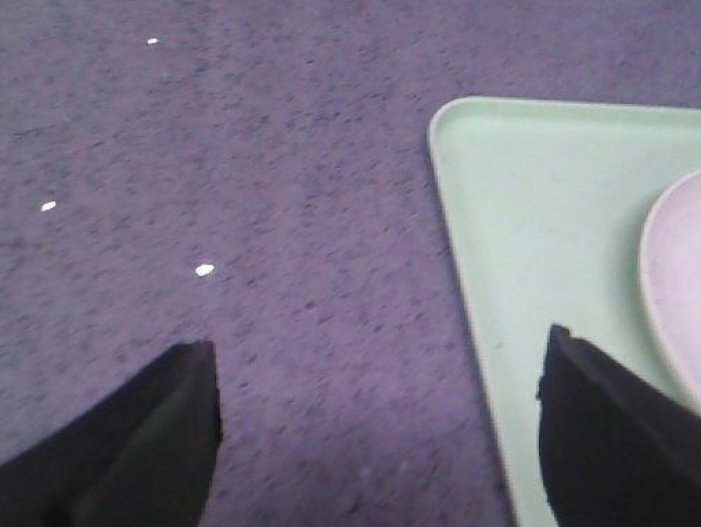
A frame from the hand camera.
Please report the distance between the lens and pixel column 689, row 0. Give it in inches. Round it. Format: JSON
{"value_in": 19}
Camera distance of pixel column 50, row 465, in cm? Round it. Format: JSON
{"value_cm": 8}
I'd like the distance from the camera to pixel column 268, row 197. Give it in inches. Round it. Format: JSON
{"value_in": 13}
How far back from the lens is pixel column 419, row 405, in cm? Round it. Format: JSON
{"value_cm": 28}
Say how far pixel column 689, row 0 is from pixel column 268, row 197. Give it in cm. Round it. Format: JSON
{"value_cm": 37}
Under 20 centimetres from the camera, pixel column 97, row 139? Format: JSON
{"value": false}
